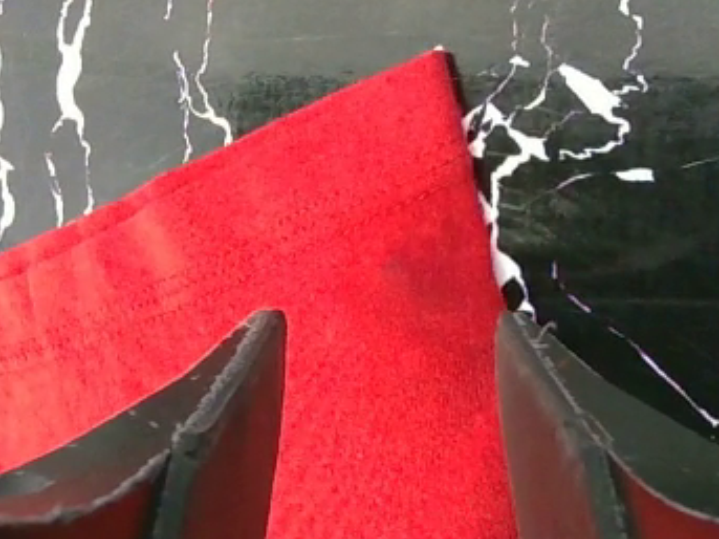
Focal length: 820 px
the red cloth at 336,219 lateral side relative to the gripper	left
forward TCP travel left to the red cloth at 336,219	0.028 m
